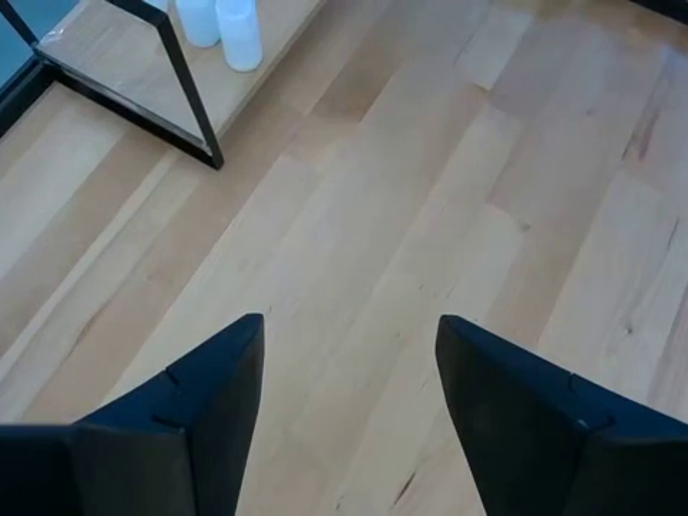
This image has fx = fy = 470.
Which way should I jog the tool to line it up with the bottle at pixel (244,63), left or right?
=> left
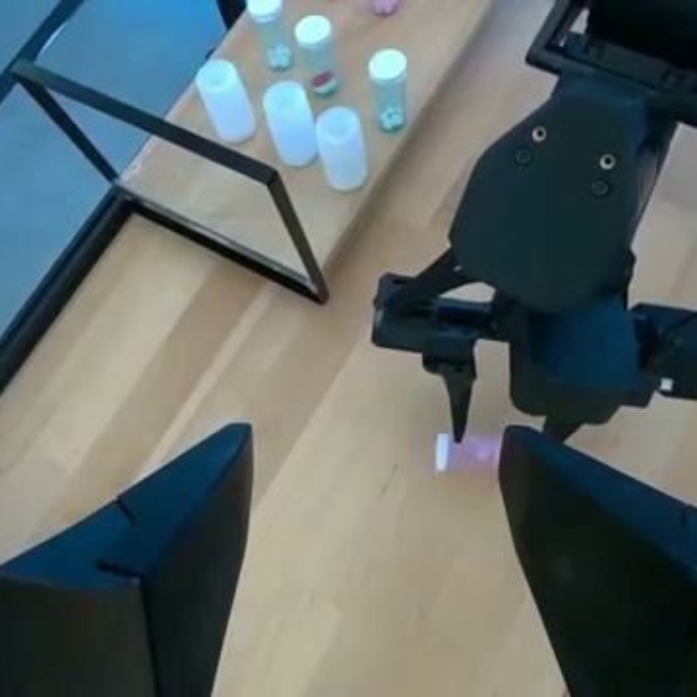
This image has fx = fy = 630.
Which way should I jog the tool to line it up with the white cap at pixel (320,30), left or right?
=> left
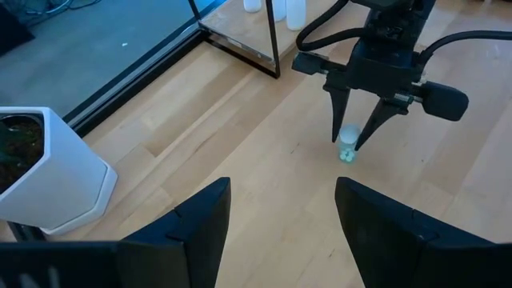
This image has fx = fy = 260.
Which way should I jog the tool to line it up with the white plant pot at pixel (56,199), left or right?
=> left
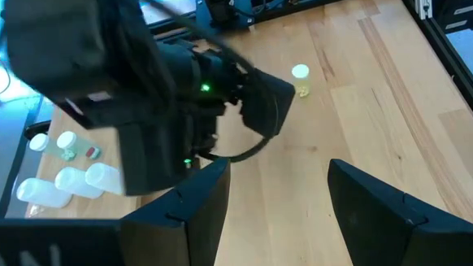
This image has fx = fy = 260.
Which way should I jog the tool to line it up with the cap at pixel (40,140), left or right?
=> left
